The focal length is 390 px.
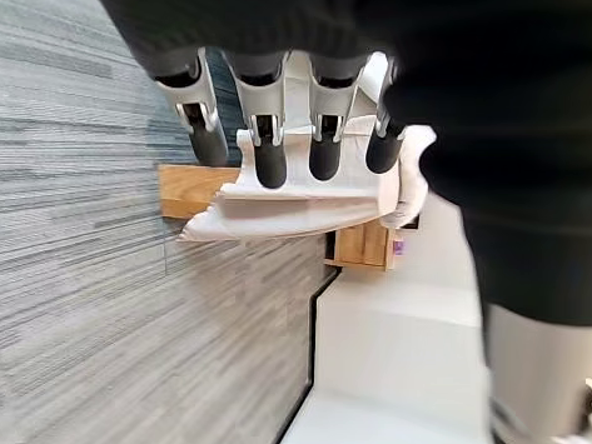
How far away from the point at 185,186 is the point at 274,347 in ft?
3.335

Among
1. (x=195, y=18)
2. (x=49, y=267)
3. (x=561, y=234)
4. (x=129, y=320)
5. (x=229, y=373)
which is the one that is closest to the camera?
(x=561, y=234)

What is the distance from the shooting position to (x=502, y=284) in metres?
0.069

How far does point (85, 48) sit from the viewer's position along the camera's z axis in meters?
0.840

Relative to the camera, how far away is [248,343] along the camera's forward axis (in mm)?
1528

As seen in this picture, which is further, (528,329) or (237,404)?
(237,404)

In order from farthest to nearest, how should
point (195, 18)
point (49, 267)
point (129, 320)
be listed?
1. point (129, 320)
2. point (49, 267)
3. point (195, 18)

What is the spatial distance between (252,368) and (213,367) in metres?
0.289

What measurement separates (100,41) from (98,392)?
763 mm

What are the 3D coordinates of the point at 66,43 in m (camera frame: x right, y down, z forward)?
(-0.428, -0.333, 0.804)

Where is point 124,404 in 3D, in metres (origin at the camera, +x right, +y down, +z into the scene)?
(-0.429, 0.460, 0.977)

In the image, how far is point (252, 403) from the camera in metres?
1.595

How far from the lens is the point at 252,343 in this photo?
1562 millimetres

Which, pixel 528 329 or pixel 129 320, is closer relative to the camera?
pixel 528 329

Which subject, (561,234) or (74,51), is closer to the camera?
(561,234)

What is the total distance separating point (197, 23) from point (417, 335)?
2159 millimetres

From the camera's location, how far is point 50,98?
0.781 metres

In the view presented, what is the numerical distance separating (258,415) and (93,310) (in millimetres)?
1044

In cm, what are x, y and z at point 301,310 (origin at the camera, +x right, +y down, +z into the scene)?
(2.6, 46.8, 201.4)

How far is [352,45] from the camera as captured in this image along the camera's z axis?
0.080 metres

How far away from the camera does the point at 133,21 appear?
8.4 cm

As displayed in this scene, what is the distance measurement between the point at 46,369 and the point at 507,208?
953 millimetres

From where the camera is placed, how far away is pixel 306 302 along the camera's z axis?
208.3 cm
